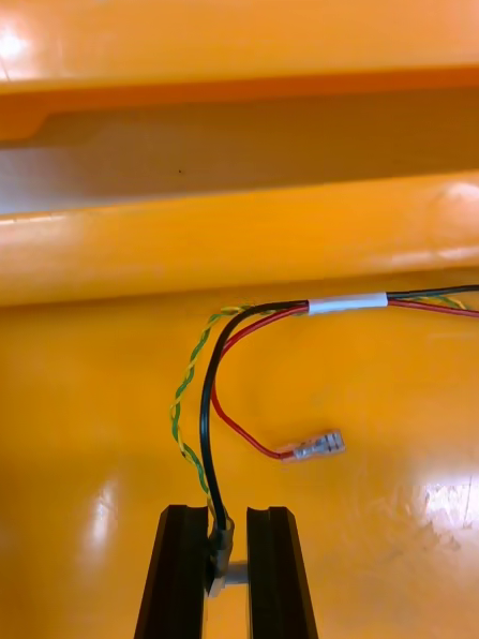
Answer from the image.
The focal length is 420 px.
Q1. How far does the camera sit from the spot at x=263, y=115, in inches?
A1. 4.9in

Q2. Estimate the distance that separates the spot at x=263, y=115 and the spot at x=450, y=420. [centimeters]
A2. 11.9cm

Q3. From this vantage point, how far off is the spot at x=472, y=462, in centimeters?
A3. 15.2cm

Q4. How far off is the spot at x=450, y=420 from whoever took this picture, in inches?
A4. 5.8in

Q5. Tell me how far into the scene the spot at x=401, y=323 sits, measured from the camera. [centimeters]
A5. 13.9cm

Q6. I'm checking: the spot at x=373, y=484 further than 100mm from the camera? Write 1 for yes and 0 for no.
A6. 1

